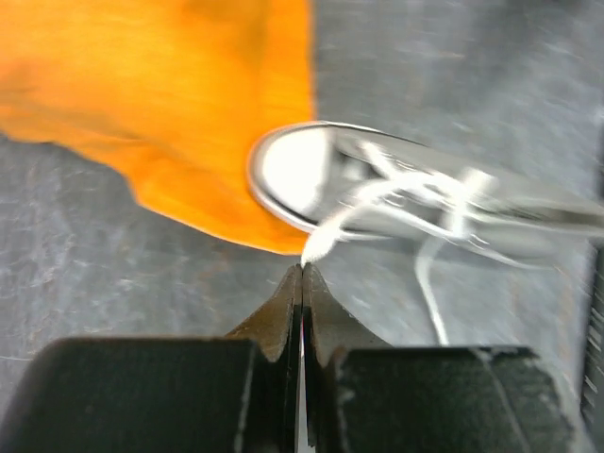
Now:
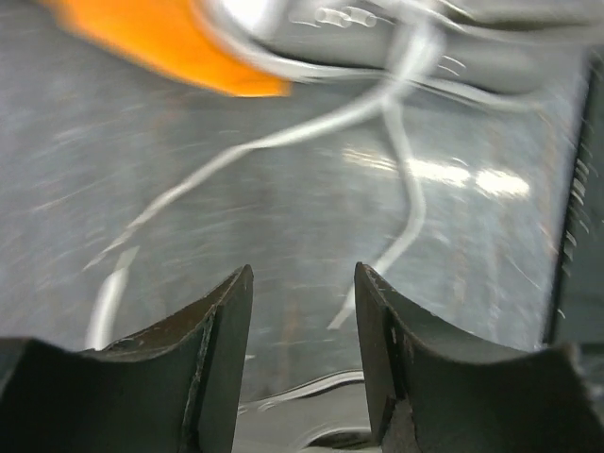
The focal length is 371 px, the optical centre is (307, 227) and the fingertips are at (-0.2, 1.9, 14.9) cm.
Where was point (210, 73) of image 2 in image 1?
[255, 237]
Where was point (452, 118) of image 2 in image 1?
[475, 269]
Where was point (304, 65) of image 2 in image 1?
[342, 234]
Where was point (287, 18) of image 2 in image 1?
[332, 200]
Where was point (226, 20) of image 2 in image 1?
[274, 201]
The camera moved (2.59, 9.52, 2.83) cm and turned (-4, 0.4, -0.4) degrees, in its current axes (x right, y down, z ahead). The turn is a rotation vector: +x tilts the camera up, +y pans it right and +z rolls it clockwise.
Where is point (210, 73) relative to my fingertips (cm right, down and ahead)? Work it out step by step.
Same point in image 1: (255, 237)
Lens distortion: small
Without the rotation = (255, 237) rotated by (4, -0.4, 0.4) degrees = (252, 211)
Disparity in y = 211 - 73 = 138 px
Pixels from centre = 211 - 227 = -16 px
Depth = (focal length * move down - pixels from centre * move ahead) / disparity = (371 * 9.52 - (-16) * 2.83) / 138 = (3531.92 - (-45.28)) / 138 = 3577.2 / 138 = 25.9 cm
Right of the camera ≈ -6.8 cm
Down from the camera ≈ -10.9 cm
From the fingertips = (right, down, depth) - fingertips = (-6.8, -10.9, 25.9) - (-0.2, 1.9, 14.9) = (-6.6, -12.8, 11.0) cm
Between the fingers? no
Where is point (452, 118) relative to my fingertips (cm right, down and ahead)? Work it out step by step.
Same point in image 1: (475, 269)
Lens distortion: small
Without the rotation = (475, 269) rotated by (4, -0.4, 0.4) degrees = (471, 244)
Disparity in y = 244 - 118 = 126 px
Pixels from centre = 244 - 227 = 17 px
Depth = (focal length * move down - pixels from centre * move ahead) / disparity = (371 * 9.52 - 17 * 2.83) / 126 = (3531.92 - 48.11) / 126 = 3483.81 / 126 = 27.6 cm
Right of the camera = (x - centre x) * depth / focal length = (452 - 307) * 27.6 / 371 = 10.8 cm
Down from the camera = (y - centre y) * depth / focal length = (118 - 227) * 27.6 / 371 = -8.1 cm
From the fingertips = (right, down, depth) - fingertips = (10.8, -8.1, 27.6) - (-0.2, 1.9, 14.9) = (11.0, -10.0, 12.7) cm
Between the fingers? no
